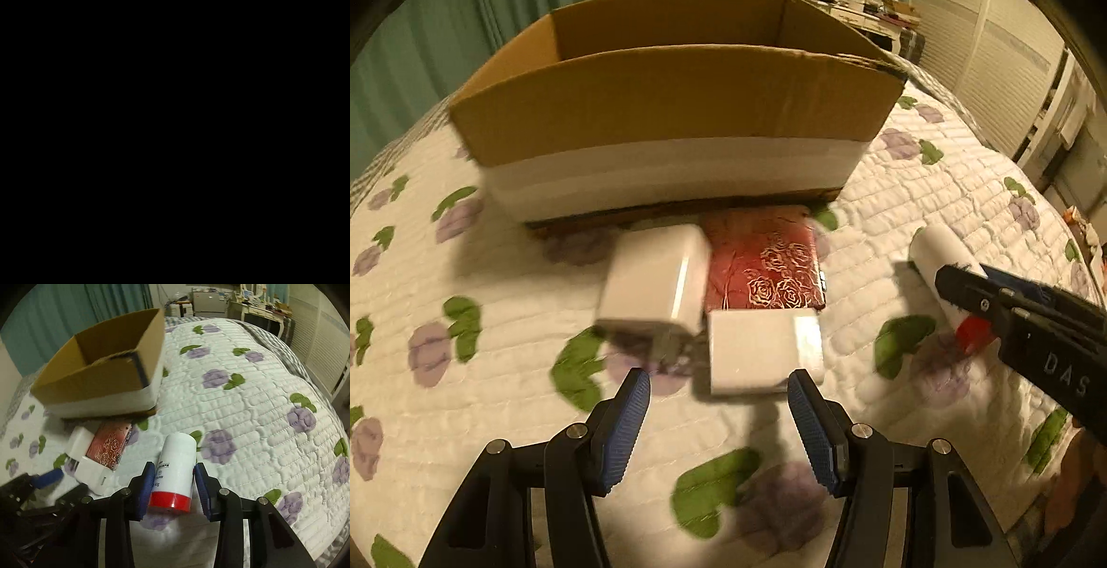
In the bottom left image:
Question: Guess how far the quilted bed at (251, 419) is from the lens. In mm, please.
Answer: 150 mm

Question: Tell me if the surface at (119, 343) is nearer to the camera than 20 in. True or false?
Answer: true

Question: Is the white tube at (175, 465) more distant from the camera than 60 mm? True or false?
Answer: true

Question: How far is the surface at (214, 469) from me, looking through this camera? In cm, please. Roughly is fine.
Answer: 14 cm

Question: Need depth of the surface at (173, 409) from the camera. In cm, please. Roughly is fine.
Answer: 19 cm

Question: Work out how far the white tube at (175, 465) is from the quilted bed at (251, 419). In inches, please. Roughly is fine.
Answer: 4 in

